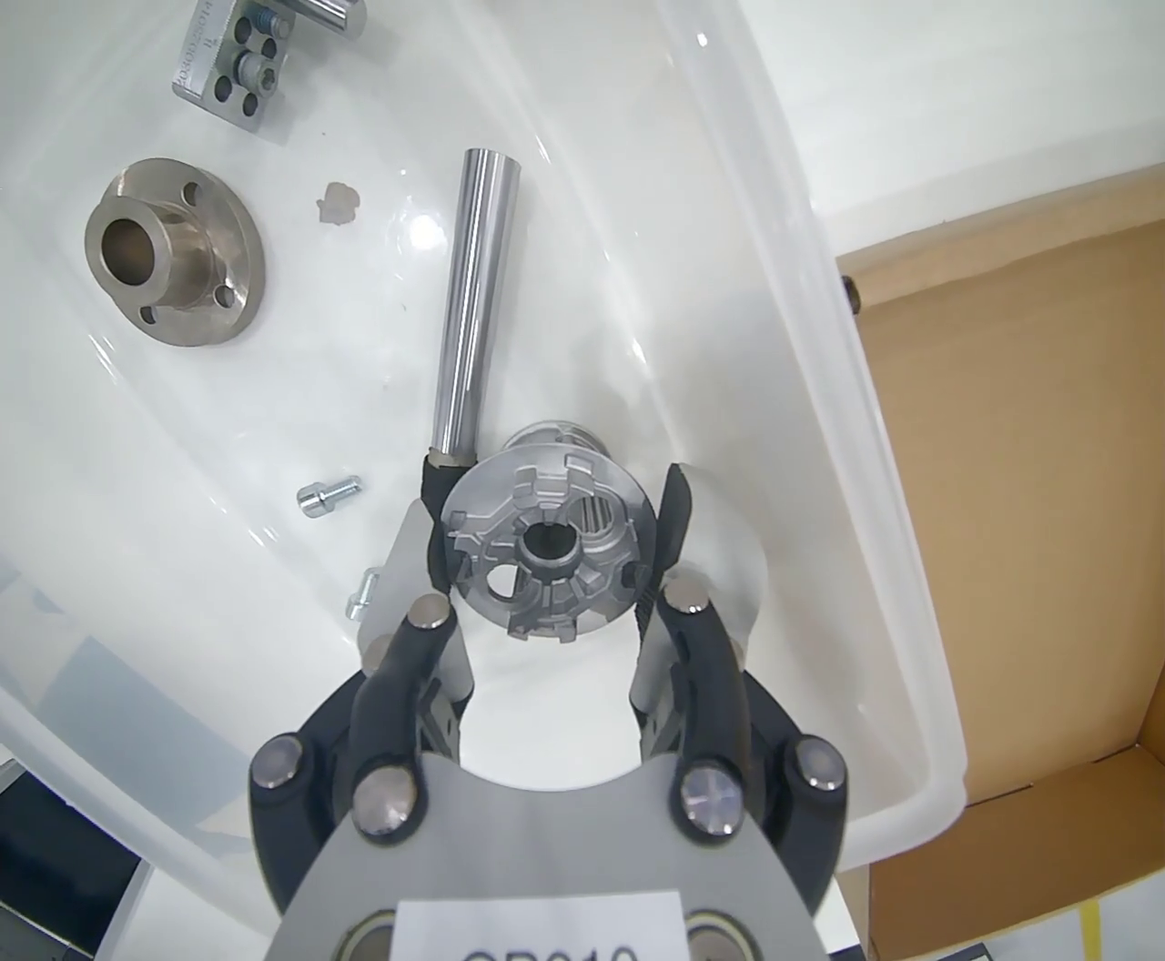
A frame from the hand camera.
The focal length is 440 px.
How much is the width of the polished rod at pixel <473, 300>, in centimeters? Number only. 1.6
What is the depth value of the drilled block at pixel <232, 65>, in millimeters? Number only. 107
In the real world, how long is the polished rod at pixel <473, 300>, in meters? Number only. 0.100
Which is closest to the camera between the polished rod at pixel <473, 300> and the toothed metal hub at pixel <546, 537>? toothed metal hub
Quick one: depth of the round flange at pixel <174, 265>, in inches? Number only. 4.9
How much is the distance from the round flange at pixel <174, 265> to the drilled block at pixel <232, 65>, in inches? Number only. 2.3
